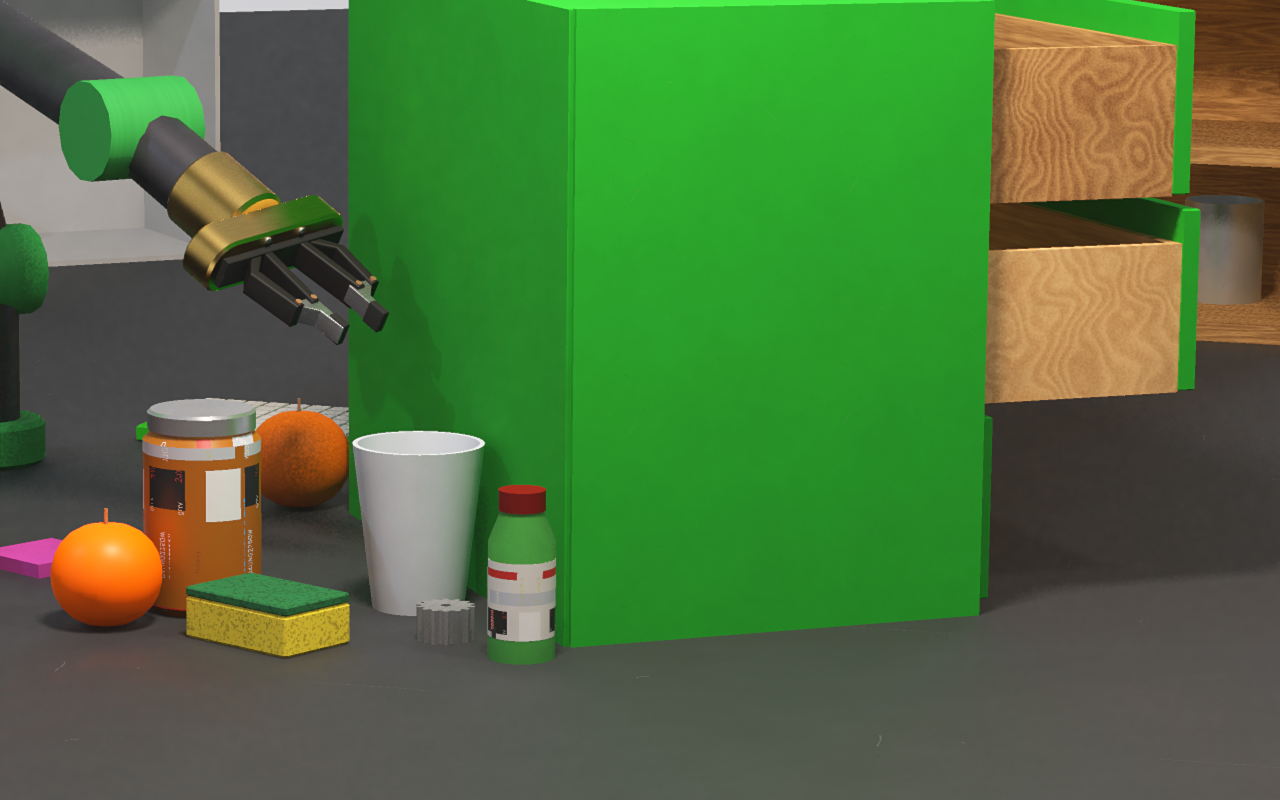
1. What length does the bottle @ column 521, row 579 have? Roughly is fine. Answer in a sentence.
It comes to about 0.1 m.
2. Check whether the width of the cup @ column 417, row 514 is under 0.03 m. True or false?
False
